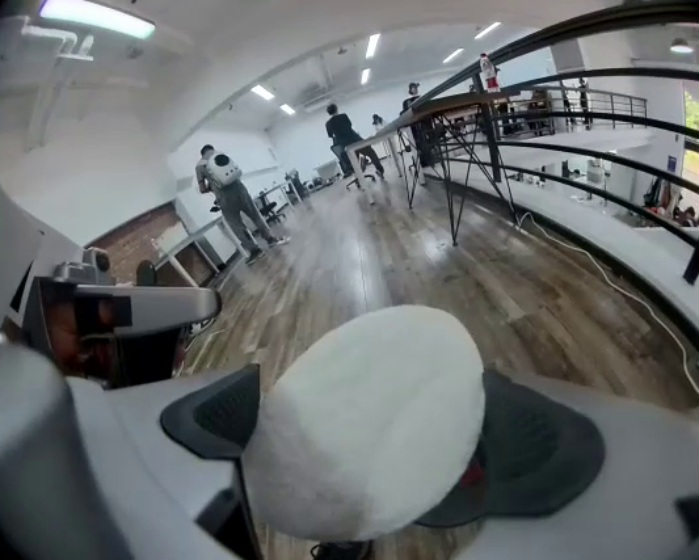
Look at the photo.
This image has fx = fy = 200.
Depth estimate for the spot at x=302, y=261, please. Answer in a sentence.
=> In camera coordinates, the spot at x=302, y=261 has a depth of 70.2 in.
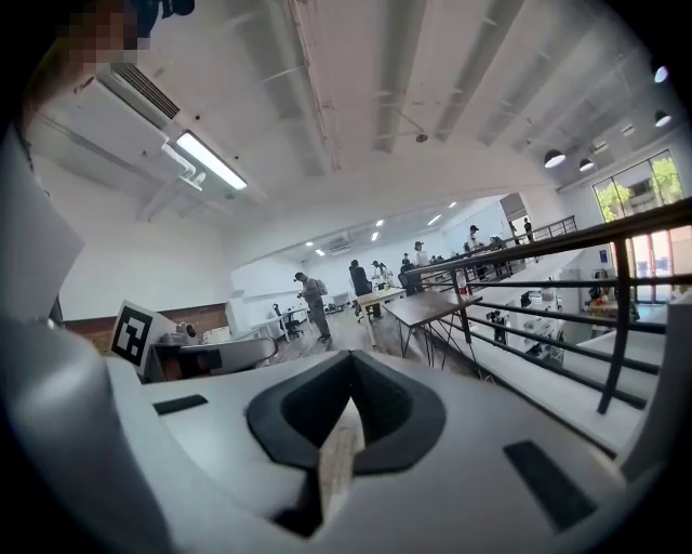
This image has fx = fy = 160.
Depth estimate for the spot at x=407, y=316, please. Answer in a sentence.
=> In camera coordinates, the spot at x=407, y=316 has a depth of 46.4 in.
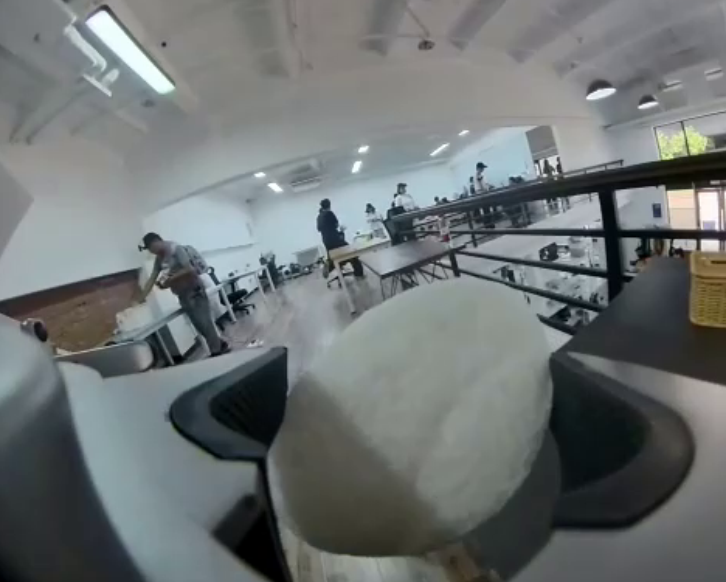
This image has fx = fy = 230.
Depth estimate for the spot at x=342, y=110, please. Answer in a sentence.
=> In camera coordinates, the spot at x=342, y=110 has a depth of 106.6 in.
